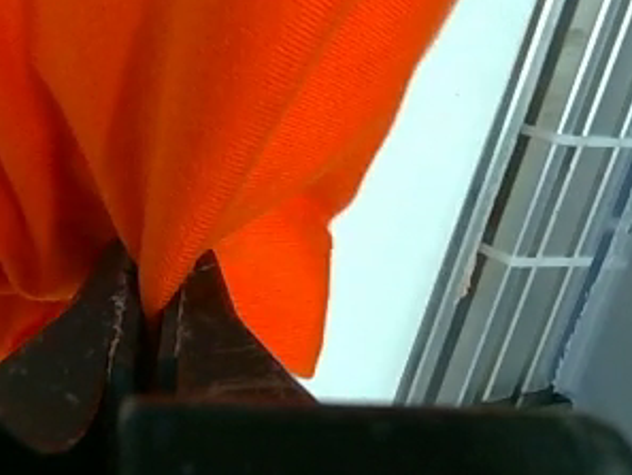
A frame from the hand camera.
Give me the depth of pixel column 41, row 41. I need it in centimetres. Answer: 12.5 cm.
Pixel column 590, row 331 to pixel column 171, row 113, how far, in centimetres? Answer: 32.0 cm.
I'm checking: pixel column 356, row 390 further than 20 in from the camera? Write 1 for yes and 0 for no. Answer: 0
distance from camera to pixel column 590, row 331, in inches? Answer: 15.5 in.
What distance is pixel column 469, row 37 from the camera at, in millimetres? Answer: 249 mm.
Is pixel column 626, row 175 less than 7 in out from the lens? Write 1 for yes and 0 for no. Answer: 0
